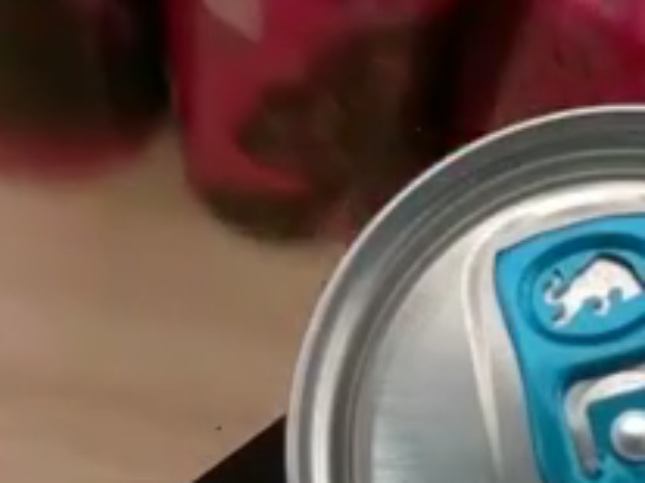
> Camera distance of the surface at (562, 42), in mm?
About 194 mm from the camera.
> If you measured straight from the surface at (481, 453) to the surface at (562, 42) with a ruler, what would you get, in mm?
Approximately 135 mm.
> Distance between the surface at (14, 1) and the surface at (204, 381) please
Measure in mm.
About 100 mm apart.
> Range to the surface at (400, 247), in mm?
I'd say 79 mm.
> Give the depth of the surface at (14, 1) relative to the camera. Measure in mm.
Looks like 210 mm.
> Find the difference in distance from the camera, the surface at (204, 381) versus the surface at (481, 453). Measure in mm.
About 182 mm.
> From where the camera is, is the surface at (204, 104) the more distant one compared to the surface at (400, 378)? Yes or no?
yes
